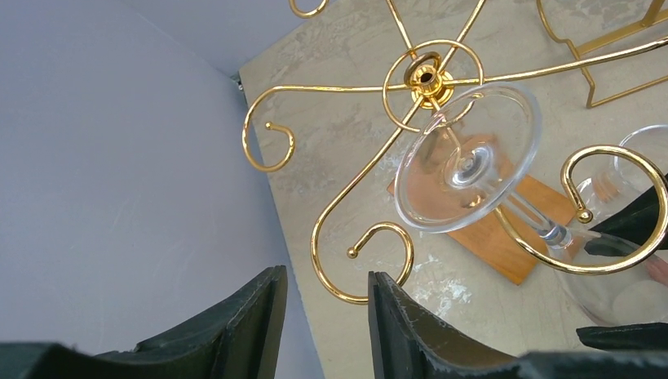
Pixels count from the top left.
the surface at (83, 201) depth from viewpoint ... 359 mm
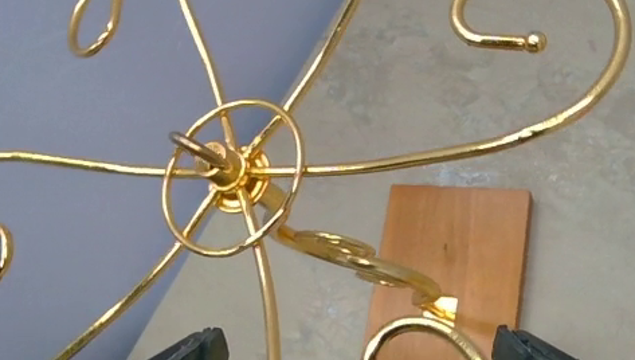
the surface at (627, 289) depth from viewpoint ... 404 mm
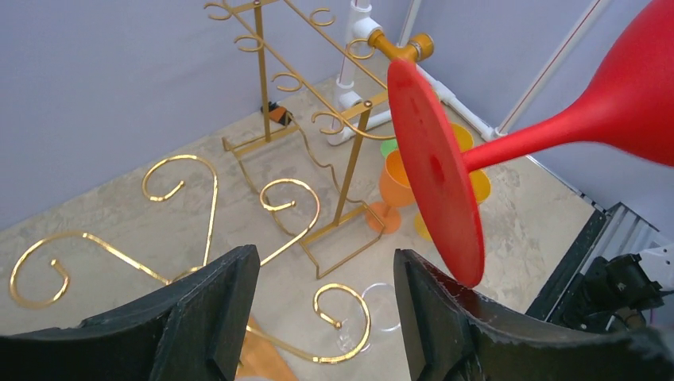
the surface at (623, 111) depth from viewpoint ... 99 mm
